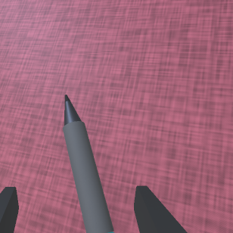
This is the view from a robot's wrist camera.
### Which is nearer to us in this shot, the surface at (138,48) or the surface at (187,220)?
It looks like the surface at (187,220) is nearer.

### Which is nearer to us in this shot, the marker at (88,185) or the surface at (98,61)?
It looks like the marker at (88,185) is nearer.

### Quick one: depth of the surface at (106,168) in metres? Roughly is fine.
0.16 m.

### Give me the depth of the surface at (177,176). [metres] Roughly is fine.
0.15 m, roughly.

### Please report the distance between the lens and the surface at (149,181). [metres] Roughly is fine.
Somewhere near 0.15 m.

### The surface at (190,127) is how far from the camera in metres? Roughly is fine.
The camera is 0.16 m from the surface at (190,127).

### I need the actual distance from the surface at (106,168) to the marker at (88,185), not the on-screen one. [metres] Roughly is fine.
Looks like 0.02 m.

